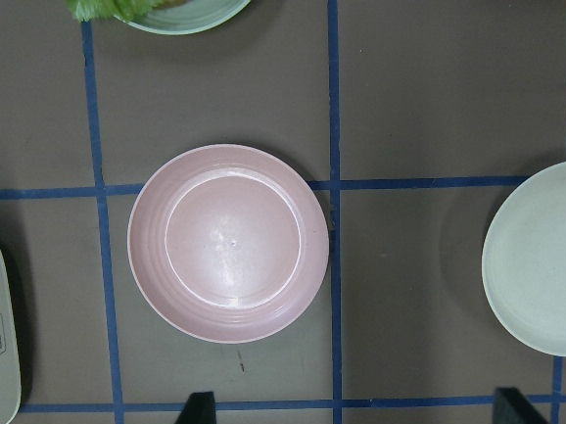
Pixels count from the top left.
After a pan to centre the white plate near (555, 240) that stops halfway, on which side of centre does the white plate near (555, 240) remain, left or right?
right
If someone looks at this photo as it is, which side, left or right, should they search for the white plate near (555, 240)?
right
